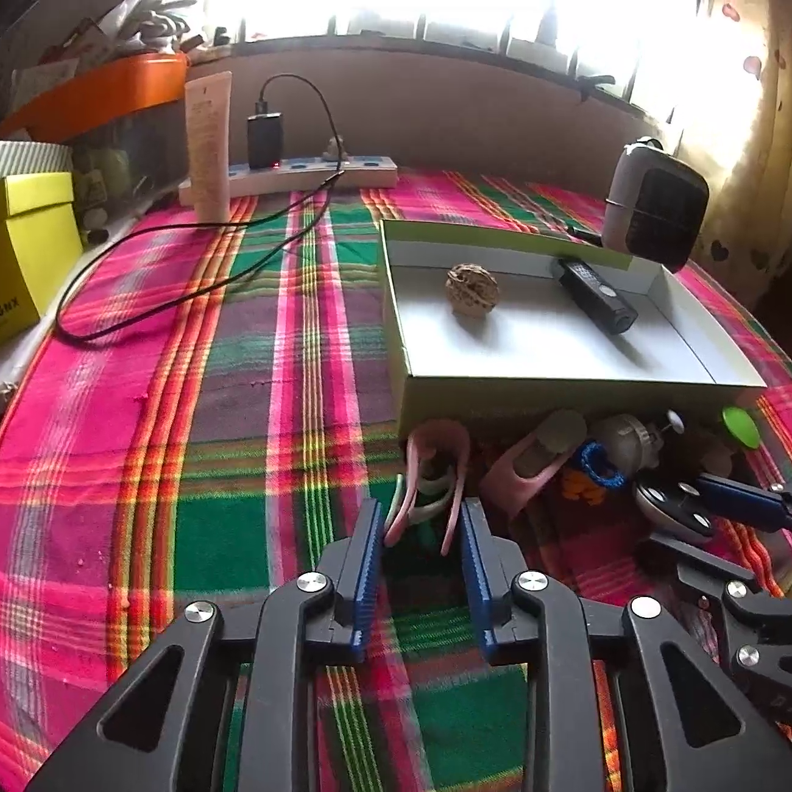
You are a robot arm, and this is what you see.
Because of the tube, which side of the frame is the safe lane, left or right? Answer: right
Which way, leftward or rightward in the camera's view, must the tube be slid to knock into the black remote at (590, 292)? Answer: rightward
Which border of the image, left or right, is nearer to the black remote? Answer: right
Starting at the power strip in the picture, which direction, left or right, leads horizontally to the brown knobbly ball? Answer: right
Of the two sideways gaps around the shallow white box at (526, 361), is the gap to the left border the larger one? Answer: yes
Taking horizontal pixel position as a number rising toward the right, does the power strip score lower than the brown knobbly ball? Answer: yes
